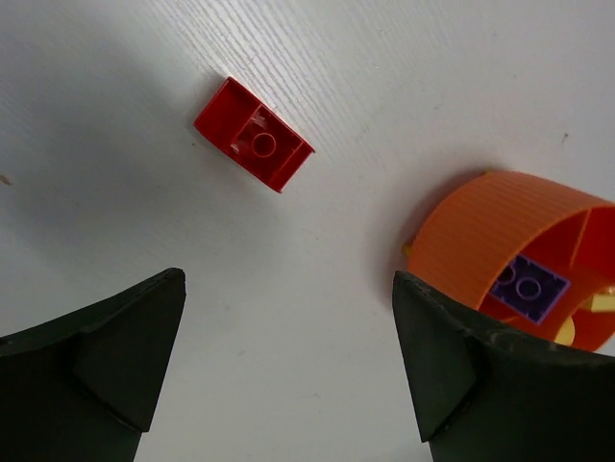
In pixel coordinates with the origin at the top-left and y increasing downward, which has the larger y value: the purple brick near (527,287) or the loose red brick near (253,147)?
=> The purple brick
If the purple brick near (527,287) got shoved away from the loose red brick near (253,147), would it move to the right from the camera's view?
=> Yes
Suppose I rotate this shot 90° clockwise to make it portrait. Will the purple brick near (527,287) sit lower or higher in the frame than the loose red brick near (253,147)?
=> Lower
